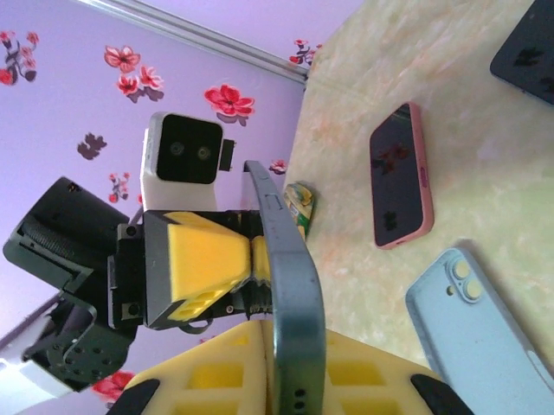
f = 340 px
Taking the surface at x=489, y=324 as the reference, the surface at x=222, y=95 is farther away by 552mm.
The camera is separated from the surface at x=169, y=90 by 741mm.
The depth of the surface at x=428, y=98 is 341mm.
The camera is separated from the surface at x=84, y=117 by 688mm.
Between the surface at x=35, y=37 and the surface at x=135, y=309, the object deeper in the scene is the surface at x=35, y=37.
Measured in 3D, the distance from the surface at x=35, y=37 to the surface at x=84, y=117 is 173mm.
The real-world distance between the surface at x=169, y=90 and the surface at x=428, y=98 is approximately 582mm.
